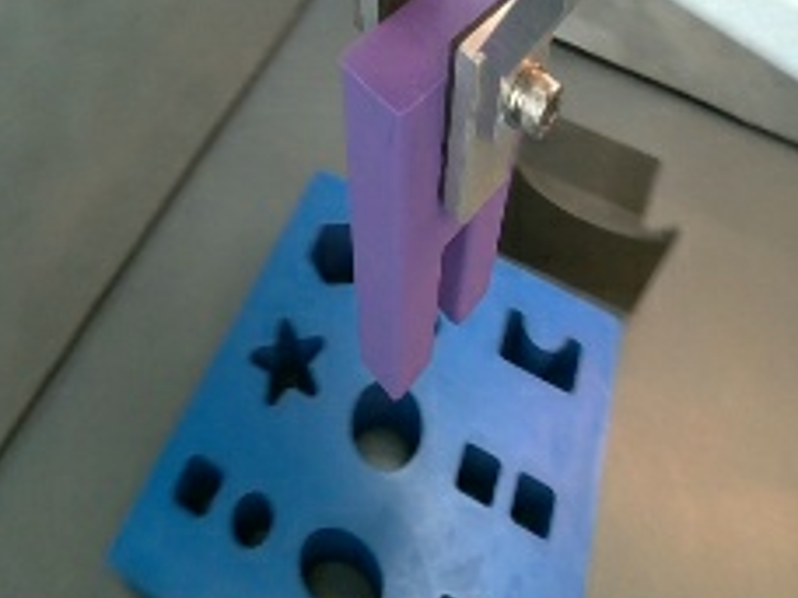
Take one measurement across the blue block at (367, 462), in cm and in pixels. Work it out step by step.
Actual size: about 22.5 cm
Edge pixels: (204, 381), (586, 571)
Apparent size = sqrt((586 - 204)^2 + (571 - 381)^2) = 427 px
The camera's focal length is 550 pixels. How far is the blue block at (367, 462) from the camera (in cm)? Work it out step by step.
Distance from the camera = focal length * actual size / apparent size = 550 * 22.5 / 427 = 29.0 cm
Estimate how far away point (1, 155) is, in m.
0.325
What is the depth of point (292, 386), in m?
0.367
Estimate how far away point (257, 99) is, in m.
0.504
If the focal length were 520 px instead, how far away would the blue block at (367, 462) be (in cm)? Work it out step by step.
Distance from the camera = focal length * actual size / apparent size = 520 * 22.5 / 427 = 27.4 cm
